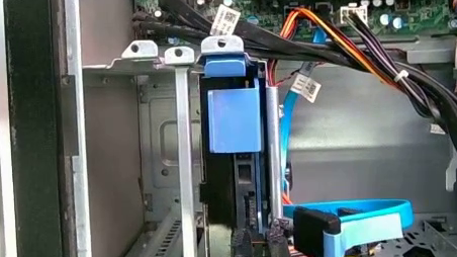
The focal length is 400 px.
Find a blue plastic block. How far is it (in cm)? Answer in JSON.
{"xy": [233, 109], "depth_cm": 16.4}
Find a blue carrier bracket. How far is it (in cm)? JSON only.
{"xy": [330, 227], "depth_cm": 11.5}
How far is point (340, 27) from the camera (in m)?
0.297
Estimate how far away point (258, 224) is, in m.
0.170
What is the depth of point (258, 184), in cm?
17.1
